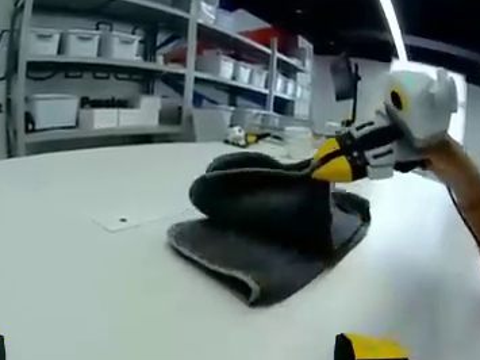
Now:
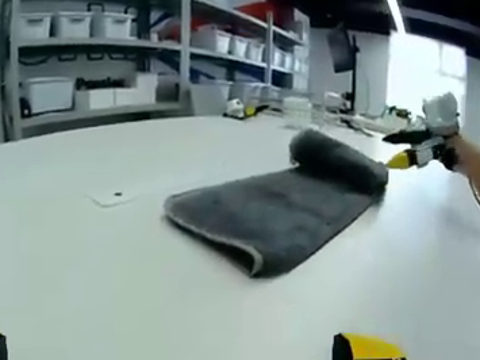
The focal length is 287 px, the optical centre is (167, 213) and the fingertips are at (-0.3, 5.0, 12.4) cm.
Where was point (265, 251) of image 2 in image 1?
[262, 281]
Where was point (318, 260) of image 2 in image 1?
[313, 289]
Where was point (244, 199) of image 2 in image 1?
[243, 230]
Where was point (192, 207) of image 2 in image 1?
[194, 236]
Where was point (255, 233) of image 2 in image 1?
[253, 264]
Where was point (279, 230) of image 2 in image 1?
[276, 262]
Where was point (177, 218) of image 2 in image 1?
[180, 247]
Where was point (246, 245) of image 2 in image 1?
[245, 276]
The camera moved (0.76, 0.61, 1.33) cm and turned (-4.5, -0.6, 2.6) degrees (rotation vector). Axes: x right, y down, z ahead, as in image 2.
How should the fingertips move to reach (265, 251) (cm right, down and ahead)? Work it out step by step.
Match in image 1: (262, 281)
Lens distortion: small
Corrected for the turn = (262, 281) rotated by (4.5, 0.6, -2.6) degrees = (266, 253)
Parallax in y = 253 - 251 = 2 px, too small to triangulate
Depth by eye ≈ 23.1 cm
Right of the camera ≈ 8.3 cm
Down from the camera ≈ 3.2 cm
Offset = (right, down, depth) - fingertips = (8.3, 3.2, 23.1) - (-0.3, 5.0, 12.4) = (8.6, -1.8, 10.7) cm
Between the fingers? no
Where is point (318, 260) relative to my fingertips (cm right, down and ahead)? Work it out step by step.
Match in image 1: (313, 289)
Lens distortion: too large to triangulate
Depth by eye ≈ 24.4 cm
Right of the camera ≈ 14.4 cm
Down from the camera ≈ 4.5 cm
Offset = (right, down, depth) - fingertips = (14.4, 4.5, 24.4) - (-0.3, 5.0, 12.4) = (14.7, -0.5, 12.0) cm
Between the fingers? no
